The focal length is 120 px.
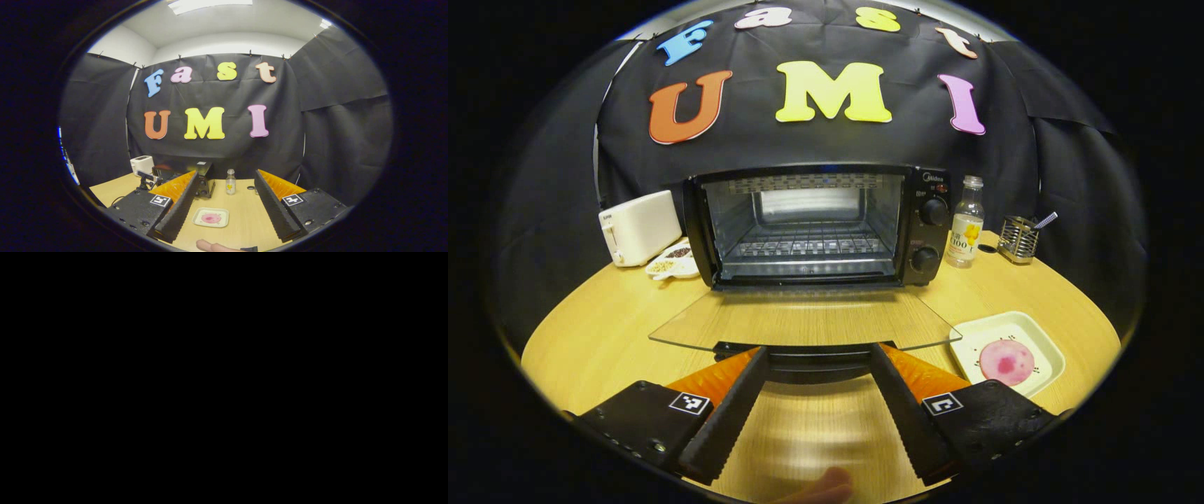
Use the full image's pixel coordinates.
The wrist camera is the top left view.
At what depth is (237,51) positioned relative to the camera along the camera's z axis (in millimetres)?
1044

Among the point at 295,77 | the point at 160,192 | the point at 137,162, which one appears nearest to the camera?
the point at 160,192

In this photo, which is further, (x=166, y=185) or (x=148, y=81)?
(x=148, y=81)

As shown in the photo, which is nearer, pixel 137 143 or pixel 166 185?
pixel 166 185

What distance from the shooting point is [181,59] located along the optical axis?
3.345 feet

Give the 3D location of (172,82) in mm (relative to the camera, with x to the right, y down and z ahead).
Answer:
(-548, -546, 1003)

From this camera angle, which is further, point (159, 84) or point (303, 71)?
point (159, 84)

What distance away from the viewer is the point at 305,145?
843mm

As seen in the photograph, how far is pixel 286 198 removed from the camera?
0.206 feet

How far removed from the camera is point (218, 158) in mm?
938

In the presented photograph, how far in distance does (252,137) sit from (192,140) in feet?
1.704

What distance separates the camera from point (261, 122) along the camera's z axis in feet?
3.087

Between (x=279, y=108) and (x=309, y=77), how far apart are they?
480mm

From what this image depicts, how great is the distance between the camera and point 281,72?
3.085 feet

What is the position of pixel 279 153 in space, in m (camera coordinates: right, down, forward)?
(0.494, 0.255, 0.906)

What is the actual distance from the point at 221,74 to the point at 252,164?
100.3 cm

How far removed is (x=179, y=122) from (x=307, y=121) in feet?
3.833

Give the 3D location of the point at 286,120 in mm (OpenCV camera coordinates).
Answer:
(562, -81, 920)

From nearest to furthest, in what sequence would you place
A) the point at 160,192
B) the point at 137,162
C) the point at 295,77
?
the point at 160,192, the point at 137,162, the point at 295,77

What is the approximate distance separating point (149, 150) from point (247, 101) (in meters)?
1.103

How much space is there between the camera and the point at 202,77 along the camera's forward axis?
39.74 inches

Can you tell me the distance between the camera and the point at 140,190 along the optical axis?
6.5cm

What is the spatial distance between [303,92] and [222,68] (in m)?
0.852
